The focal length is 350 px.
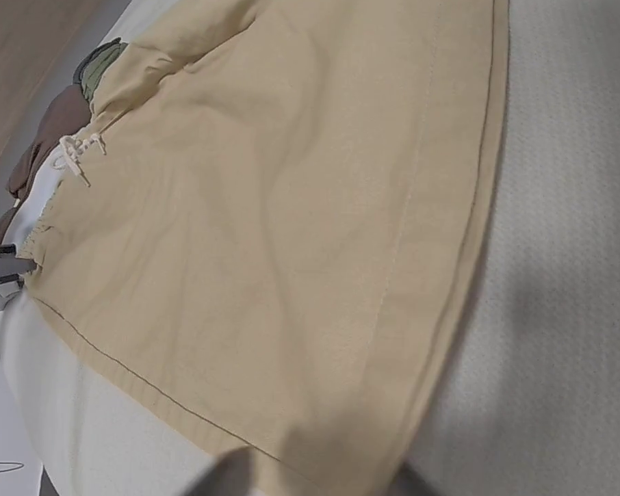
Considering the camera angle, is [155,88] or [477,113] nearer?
[477,113]

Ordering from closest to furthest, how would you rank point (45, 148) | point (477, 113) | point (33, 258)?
point (477, 113)
point (33, 258)
point (45, 148)

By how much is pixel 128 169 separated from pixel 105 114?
5.99 inches

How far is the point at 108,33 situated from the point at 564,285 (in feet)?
4.065

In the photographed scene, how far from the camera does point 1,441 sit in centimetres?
77.0

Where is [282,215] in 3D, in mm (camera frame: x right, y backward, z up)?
(-9, -121, 11)

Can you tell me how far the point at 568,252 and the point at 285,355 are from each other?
0.085 metres

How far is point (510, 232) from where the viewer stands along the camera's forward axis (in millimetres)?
92

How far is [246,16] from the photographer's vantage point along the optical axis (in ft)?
0.678

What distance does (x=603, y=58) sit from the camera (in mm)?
87

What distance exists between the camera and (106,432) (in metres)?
0.172

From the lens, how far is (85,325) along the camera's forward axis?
0.652 feet

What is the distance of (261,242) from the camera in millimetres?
125

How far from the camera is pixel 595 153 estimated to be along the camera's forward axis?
0.274 feet

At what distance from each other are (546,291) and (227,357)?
0.101m

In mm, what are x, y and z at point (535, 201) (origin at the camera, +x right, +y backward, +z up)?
(64, -91, 14)

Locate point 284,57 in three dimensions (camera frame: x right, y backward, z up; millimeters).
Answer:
(-11, -149, 85)

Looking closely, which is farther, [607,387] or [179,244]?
[179,244]

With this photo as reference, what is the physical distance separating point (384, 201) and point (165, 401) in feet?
0.384

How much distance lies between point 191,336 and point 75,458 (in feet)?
0.532

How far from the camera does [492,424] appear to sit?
3.04 inches

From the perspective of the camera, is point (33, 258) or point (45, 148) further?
point (45, 148)

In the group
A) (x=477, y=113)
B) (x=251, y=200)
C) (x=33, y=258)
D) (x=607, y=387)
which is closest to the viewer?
(x=607, y=387)
